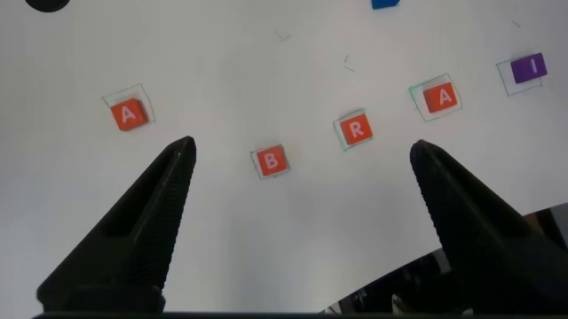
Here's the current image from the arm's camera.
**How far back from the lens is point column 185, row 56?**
347 mm.

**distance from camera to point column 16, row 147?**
338 mm.

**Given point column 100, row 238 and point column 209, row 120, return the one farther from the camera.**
Point column 209, row 120.

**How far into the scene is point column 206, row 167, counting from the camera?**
350 mm.

